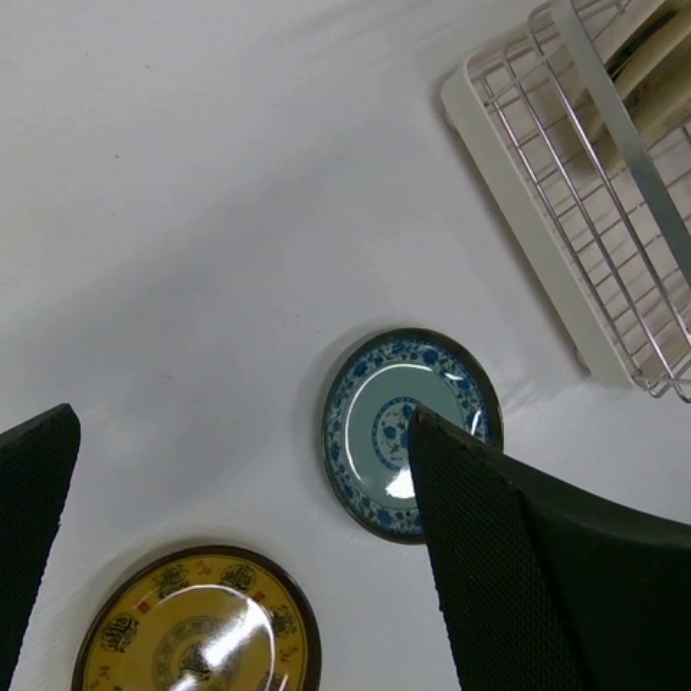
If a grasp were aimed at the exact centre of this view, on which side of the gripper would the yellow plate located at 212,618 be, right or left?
left

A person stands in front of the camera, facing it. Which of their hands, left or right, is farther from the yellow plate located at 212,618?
left

